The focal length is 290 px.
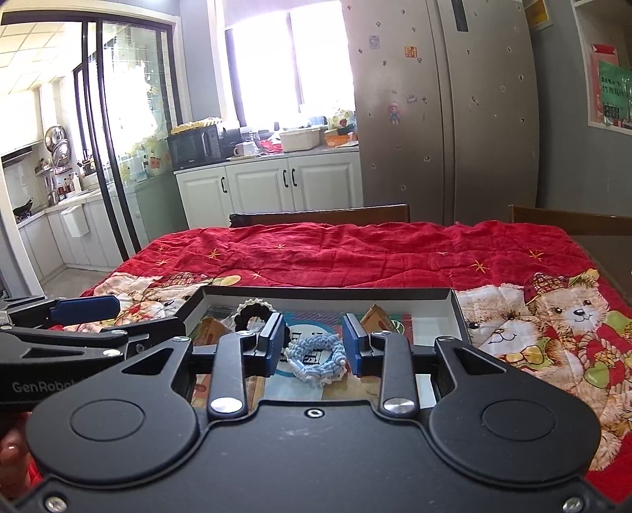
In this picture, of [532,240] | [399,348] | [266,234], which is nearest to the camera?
[399,348]

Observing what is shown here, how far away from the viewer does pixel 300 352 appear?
27.9 cm

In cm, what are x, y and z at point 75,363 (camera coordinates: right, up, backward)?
(-8.6, -4.1, -7.4)

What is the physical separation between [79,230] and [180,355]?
9.993 ft

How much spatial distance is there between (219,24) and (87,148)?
2293 millimetres

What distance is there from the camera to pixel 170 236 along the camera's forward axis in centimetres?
67.5

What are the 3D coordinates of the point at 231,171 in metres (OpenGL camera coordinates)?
(-0.548, 0.514, -1.868)

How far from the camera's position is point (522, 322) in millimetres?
276

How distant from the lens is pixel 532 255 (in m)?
0.39

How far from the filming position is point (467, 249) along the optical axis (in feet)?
1.47

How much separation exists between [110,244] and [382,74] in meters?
2.50

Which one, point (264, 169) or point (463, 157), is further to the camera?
point (264, 169)

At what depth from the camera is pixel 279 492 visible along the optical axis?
3.4 centimetres

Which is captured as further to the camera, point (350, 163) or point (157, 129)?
point (157, 129)

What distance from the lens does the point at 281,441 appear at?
4.6cm

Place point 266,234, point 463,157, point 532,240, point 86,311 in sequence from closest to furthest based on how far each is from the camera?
point 86,311, point 532,240, point 266,234, point 463,157

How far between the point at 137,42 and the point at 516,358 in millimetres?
2715

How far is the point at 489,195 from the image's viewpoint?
1217mm

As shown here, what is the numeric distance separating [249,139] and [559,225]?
6.483ft

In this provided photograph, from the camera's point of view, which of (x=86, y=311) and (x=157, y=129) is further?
(x=157, y=129)

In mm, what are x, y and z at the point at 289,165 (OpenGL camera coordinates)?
(-150, 509, -1771)

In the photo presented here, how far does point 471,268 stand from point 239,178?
1.73 metres

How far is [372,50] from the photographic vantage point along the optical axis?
3.510 feet
